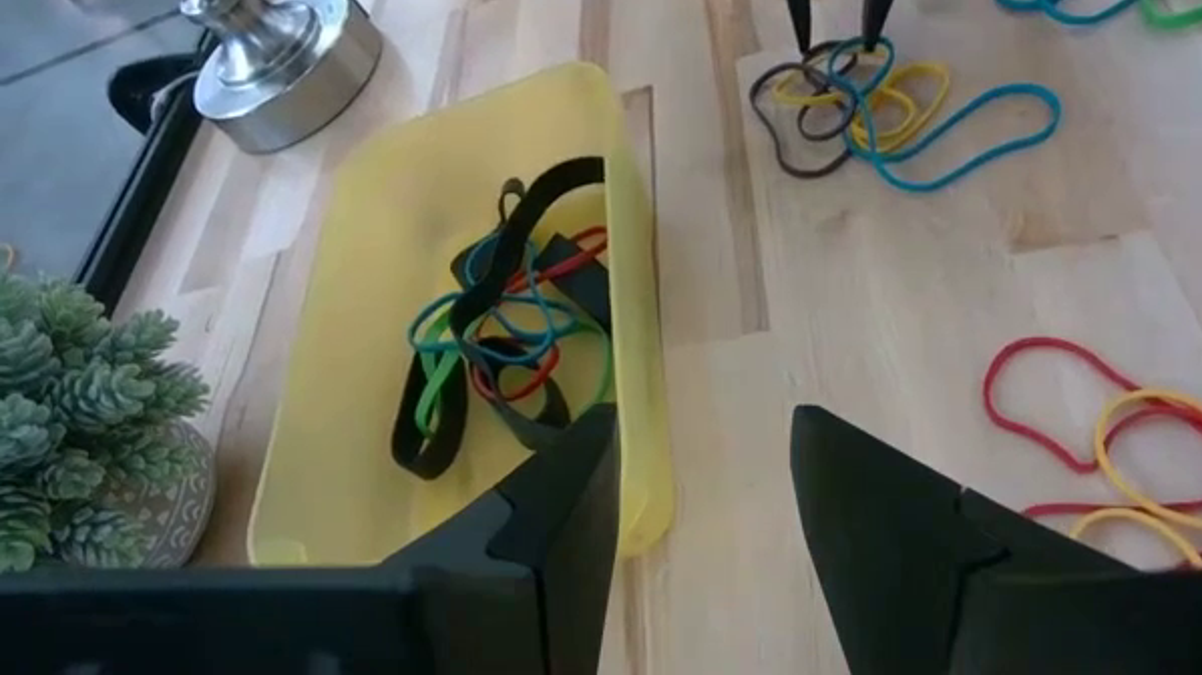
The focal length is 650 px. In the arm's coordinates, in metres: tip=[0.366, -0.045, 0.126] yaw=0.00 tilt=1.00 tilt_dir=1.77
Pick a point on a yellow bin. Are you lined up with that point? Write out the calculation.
Yellow bin: at (346, 507)
Going straight down, the gripper lands at: (795, 591)
Gap right in the picture ~ -0.152 m
Gap up in the picture ~ 0.032 m
Picture right, in the arm's axes = (cos(yaw), sin(yaw)) = (cos(0.00), sin(0.00)) = (1.000, 0.000)
Picture up, in the arm's axes = (-sin(yaw), cos(yaw)) = (0.000, 1.000)
Move = gap right * picture right + gap up * picture up = -0.152 * (1.000, 0.000) + 0.032 * (0.000, 1.000) = (-0.152, 0.032) m
Target = tip + move = (0.366, -0.045) + (-0.152, 0.032) = (0.214, -0.013) m
Length of the move = sqrt((-0.152)**2 + 0.032**2) = 0.155 m
Lined up (within 0.02 m)? 0.155 >= 0.02, so no
